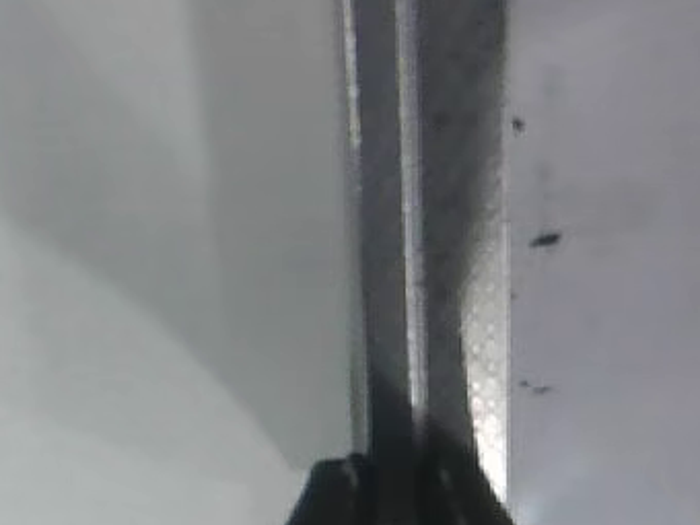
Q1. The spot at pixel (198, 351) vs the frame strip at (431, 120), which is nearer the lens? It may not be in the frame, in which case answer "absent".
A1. frame strip at (431, 120)

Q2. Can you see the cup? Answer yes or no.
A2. No

